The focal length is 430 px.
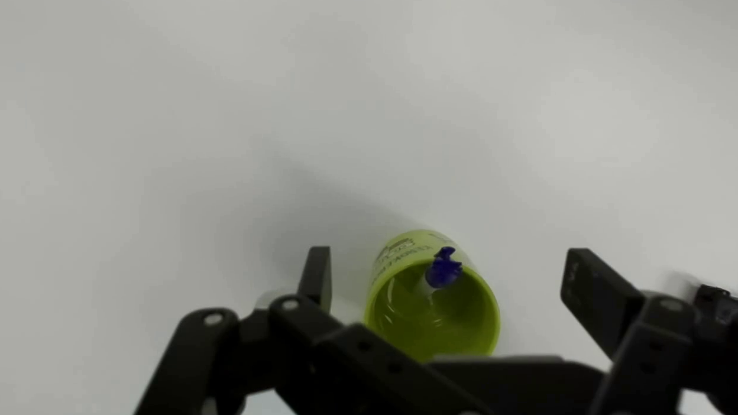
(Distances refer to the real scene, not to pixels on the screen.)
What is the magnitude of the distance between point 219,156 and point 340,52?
0.429ft

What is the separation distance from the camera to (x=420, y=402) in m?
0.07

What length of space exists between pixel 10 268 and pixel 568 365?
47.0cm

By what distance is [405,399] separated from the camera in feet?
0.24

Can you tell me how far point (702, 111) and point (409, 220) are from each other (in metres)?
0.24

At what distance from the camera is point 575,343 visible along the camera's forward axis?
0.37 meters

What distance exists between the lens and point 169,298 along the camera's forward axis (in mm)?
384

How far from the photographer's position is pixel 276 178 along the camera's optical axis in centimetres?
36.1

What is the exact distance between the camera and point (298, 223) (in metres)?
0.37

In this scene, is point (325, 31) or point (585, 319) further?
point (325, 31)

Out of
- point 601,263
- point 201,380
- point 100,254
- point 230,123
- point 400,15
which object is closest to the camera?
point 201,380

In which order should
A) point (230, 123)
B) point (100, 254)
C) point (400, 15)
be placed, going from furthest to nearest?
point (100, 254) → point (230, 123) → point (400, 15)

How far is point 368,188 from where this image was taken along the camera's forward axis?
357mm

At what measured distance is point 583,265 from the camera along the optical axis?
0.477 ft

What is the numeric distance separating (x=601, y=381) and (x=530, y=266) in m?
0.28

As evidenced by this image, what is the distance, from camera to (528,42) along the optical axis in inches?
13.05

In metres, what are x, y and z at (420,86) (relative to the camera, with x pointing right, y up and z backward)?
(0.041, 0.095, -0.342)

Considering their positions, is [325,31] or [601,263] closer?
[601,263]

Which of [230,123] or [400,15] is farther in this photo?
[230,123]

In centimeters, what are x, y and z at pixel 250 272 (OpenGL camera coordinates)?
(-10.3, -5.7, -37.6)

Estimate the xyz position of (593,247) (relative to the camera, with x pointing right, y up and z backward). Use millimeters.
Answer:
(182, -32, -353)

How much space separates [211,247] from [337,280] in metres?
0.11

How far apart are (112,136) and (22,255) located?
0.14m
